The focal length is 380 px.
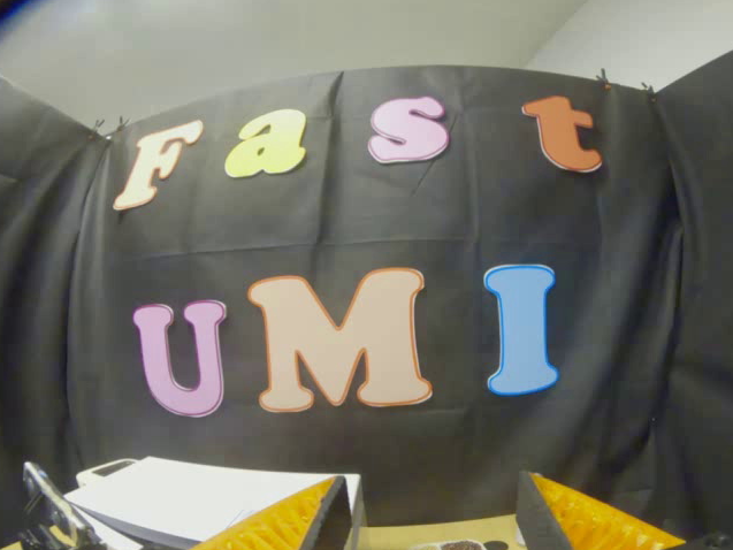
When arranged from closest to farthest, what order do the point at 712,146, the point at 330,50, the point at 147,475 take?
1. the point at 147,475
2. the point at 712,146
3. the point at 330,50

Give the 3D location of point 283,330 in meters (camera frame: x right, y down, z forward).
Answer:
(-0.174, 0.126, 0.748)

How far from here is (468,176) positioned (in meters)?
0.78

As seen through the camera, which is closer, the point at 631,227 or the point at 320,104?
the point at 631,227

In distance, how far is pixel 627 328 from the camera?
665 mm

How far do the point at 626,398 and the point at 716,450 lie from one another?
0.28m

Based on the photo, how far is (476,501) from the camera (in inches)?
25.09

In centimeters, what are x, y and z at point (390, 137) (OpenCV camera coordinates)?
(4.5, -37.1, 82.5)

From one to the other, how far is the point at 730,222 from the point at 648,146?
0.34 m

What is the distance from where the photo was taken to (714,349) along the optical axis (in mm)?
526

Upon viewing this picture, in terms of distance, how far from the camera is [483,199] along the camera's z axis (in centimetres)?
76.1

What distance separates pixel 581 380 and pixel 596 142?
2.236 ft

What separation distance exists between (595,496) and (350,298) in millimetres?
824

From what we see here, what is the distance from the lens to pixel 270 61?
1.74 metres

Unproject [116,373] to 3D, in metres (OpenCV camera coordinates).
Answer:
(-0.652, 0.246, 0.762)

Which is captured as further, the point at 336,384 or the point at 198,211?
the point at 198,211

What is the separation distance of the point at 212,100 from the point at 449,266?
2.917 feet

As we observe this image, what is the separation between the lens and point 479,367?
69.7cm

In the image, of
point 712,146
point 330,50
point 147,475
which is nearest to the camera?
point 147,475

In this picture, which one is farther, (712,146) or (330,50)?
(330,50)

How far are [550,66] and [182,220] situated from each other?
200.4 cm

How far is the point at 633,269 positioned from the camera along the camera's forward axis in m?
0.68

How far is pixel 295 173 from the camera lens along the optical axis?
2.727 ft
